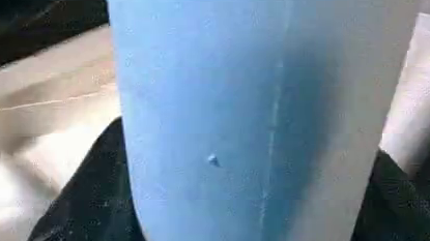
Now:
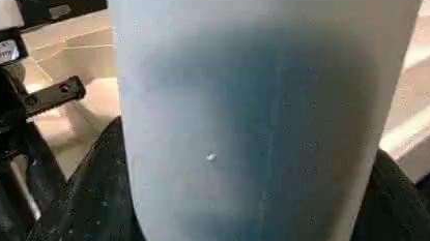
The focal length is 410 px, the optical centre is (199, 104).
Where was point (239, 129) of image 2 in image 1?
moved
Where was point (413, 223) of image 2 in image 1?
on the gripper
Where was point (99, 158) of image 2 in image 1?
on the gripper
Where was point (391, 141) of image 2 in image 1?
hidden
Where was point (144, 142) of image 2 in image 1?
on the gripper
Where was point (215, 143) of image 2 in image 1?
moved
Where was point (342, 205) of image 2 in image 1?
on the gripper
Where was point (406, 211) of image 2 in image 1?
on the gripper
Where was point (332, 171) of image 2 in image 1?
on the gripper
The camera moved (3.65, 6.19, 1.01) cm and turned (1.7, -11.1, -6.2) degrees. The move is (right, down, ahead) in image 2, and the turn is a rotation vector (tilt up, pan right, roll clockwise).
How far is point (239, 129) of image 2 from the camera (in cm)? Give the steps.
Same point in image 1: it moved, so can't triangulate
Estimated depth ≈ 5.3 cm
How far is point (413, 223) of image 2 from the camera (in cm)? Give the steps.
Same point in image 1: it moves with the camera, so can't triangulate
Estimated depth ≈ 6.5 cm
